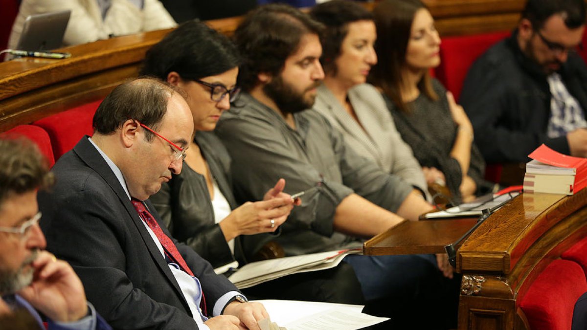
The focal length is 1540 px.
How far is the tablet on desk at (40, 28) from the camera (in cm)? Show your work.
Endpoints: (16, 49), (70, 10)
Actual size ~ 22.0 cm
Size in pixels = sqrt((70 - 16)**2 + (49 - 10)**2) = 67 px
Depth = focal length * actual size / size in pixels = 1540 * 22.0 / 67 = 505.7 cm
